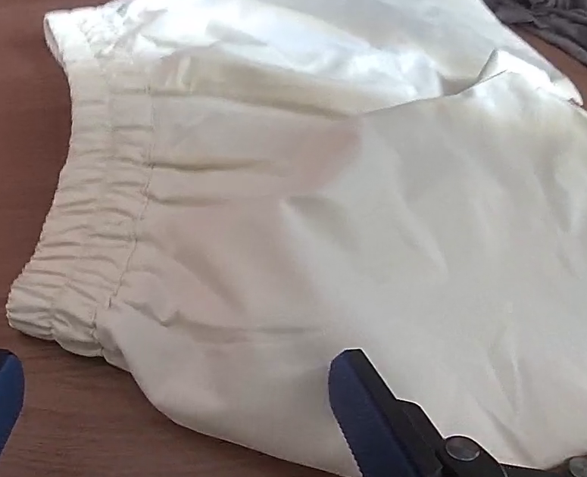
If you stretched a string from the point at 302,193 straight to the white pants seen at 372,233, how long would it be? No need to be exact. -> approximately 0.03 meters
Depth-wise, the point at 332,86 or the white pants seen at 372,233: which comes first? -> the white pants seen at 372,233
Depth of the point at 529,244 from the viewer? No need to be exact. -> approximately 0.22 meters
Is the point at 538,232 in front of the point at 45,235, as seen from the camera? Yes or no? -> no
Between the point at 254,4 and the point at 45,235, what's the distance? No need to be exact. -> approximately 0.23 meters
